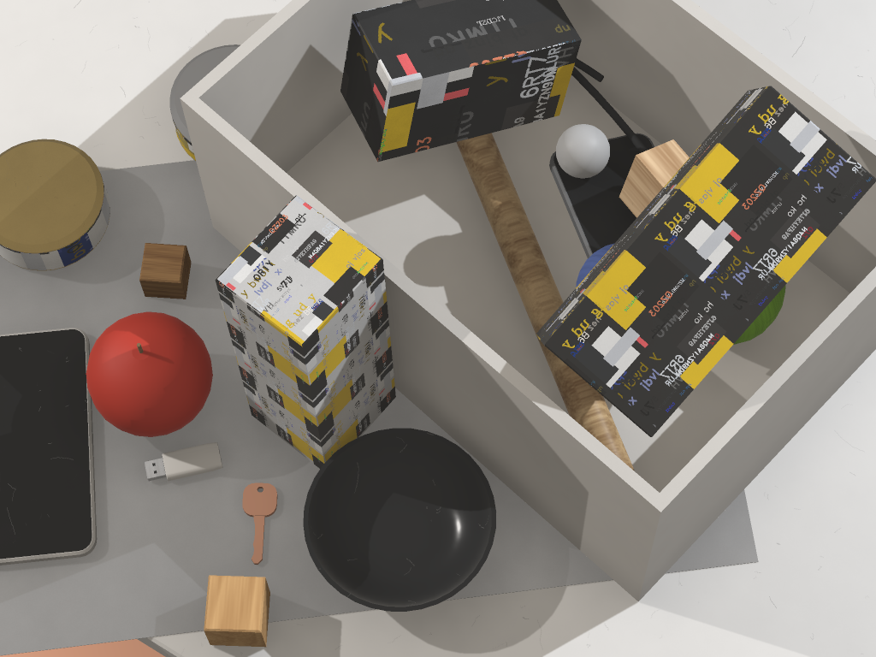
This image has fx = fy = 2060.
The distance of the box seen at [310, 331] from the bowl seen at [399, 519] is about 0.21 metres.
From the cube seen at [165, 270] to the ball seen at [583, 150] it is 0.29 metres.
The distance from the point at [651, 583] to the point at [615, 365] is 0.19 metres.
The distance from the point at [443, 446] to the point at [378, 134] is 0.20 metres.
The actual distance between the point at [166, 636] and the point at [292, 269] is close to 0.27 metres.
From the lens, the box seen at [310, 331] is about 1.13 metres away.
